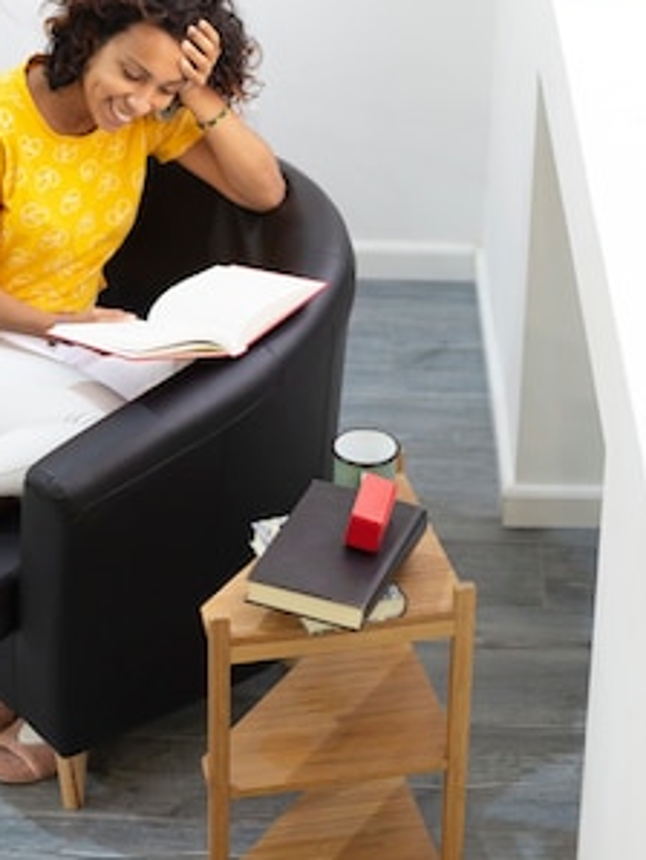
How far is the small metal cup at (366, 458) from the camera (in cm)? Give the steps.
Edge pixels: (332, 457), (401, 457)
Actual span: about 9.2 cm
Span in the image = 401 - 332 = 69 px
Focal length: about 2090 px
Depth = focal length * actual span / span in the image = 2090 * 9.2 / 69 = 278.7 cm
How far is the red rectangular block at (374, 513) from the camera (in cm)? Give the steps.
Edge pixels: (381, 475), (359, 552)
Actual span: about 10.0 cm
Span in the image = sqrt((381 - 359)^2 + (552 - 475)^2) = 80 px
Depth = focal length * actual span / span in the image = 2090 * 10.0 / 80 = 261.2 cm
